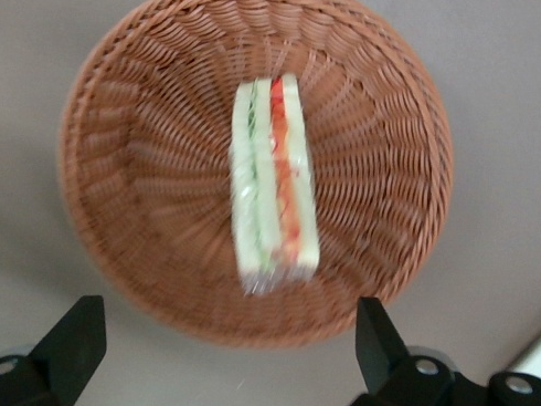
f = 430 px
forward distance from the jaw tips along the tool axis to the basket at 146,129:
8.1 inches.
the basket at 146,129 left/right of gripper:
Left.
gripper-frame up/down to the basket at 146,129:
Up by 1.9 inches.
